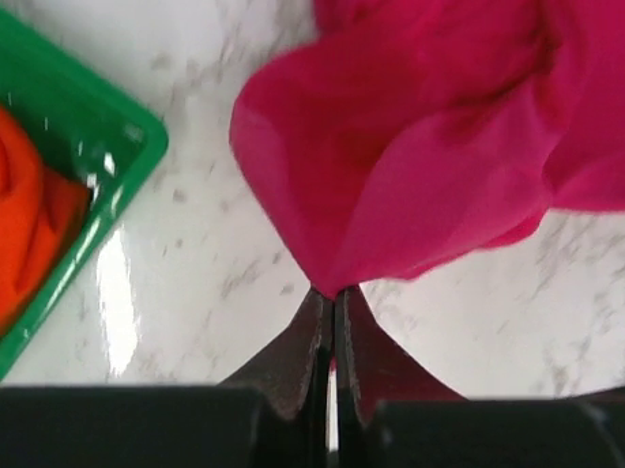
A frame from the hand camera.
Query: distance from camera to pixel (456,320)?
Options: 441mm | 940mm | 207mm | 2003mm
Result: 441mm
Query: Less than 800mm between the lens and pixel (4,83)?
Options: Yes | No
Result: Yes
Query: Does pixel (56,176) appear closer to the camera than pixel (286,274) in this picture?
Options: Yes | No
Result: Yes
